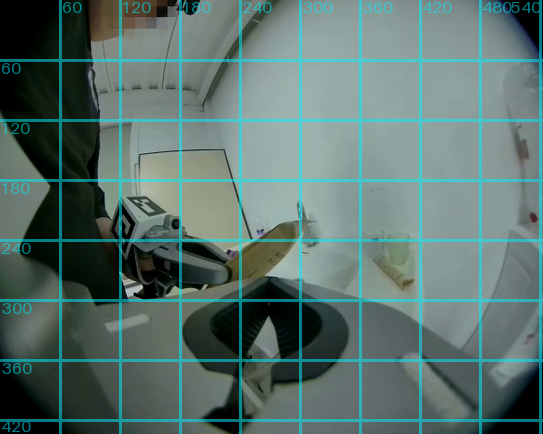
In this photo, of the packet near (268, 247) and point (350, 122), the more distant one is point (350, 122).
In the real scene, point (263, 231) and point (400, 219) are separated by 87.0 cm, point to point.
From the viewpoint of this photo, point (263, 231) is 106.2 cm away.
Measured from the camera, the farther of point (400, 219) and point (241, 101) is point (241, 101).
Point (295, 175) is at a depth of 79.3 cm.
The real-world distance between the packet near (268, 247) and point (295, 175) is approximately 72.7 cm.
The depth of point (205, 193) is 128.6 cm.
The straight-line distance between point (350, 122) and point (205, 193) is 131.6 cm.
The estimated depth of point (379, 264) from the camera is 40.1 cm.
